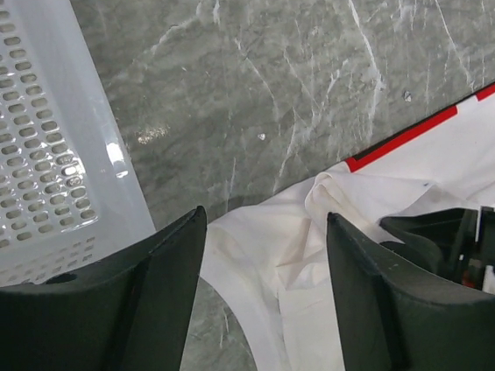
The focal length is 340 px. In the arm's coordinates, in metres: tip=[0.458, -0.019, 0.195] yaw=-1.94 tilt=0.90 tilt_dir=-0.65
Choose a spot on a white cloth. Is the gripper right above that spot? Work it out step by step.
White cloth: at (493, 156)
Spot straight below the gripper: (211, 191)
Gap right in the image ≈ 0.356 m
Gap up in the image ≈ 0.041 m
Image right, in the arm's axes = (cos(yaw), sin(yaw)) = (cos(-1.94), sin(-1.94)) = (-0.361, -0.933)
Image up, in the arm's axes = (-sin(yaw), cos(yaw)) = (0.933, -0.361)
Move = gap right × image right + gap up × image up = 0.356 × (-0.361, -0.933) + 0.041 × (0.933, -0.361) = (-0.090, -0.347) m
Target = tip + move = (0.458, -0.019) + (-0.090, -0.347) = (0.368, -0.366) m
Length of the move = √((-0.090)² + (-0.347)²) = 0.358 m
Lined up (within 0.02 m)? 0.358 ≥ 0.02, so no
